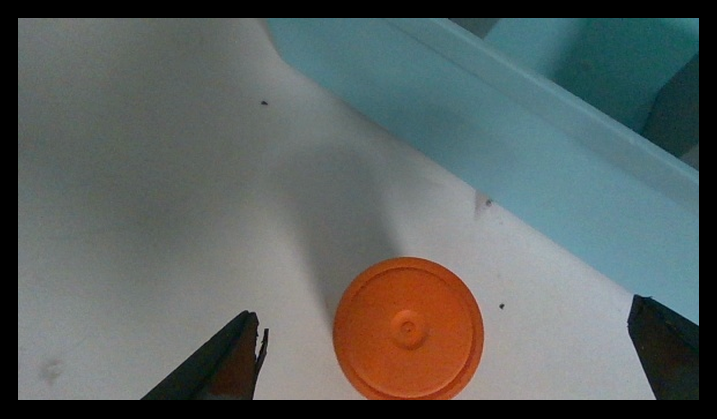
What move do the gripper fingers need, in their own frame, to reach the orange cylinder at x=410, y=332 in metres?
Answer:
Left by 0.001 m, then down by 0.031 m, then forward by 0.026 m.
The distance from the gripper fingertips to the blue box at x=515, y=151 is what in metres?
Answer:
0.113 m.
